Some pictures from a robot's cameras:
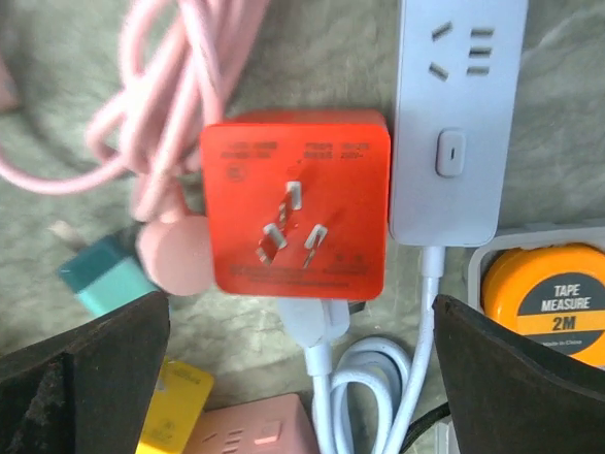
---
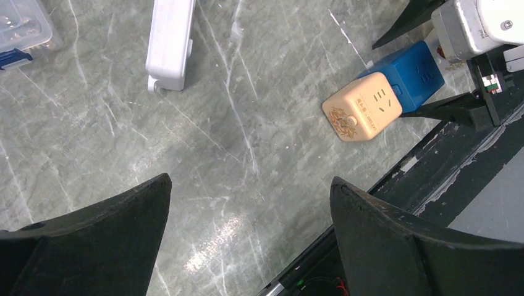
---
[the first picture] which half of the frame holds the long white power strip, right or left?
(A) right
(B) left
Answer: (A) right
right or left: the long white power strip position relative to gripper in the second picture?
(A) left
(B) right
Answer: (A) left
